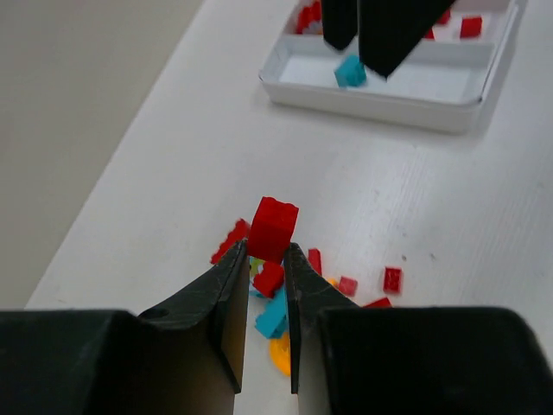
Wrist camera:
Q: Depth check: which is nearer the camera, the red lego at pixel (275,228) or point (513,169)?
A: red lego at pixel (275,228)
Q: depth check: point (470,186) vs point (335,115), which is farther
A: point (335,115)
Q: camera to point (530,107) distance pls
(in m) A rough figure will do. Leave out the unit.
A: 0.35
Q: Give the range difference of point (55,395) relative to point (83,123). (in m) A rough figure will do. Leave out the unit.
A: -0.47
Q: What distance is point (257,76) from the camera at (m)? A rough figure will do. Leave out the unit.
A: 0.51
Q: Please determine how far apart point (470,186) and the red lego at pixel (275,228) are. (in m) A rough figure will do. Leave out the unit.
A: 0.29
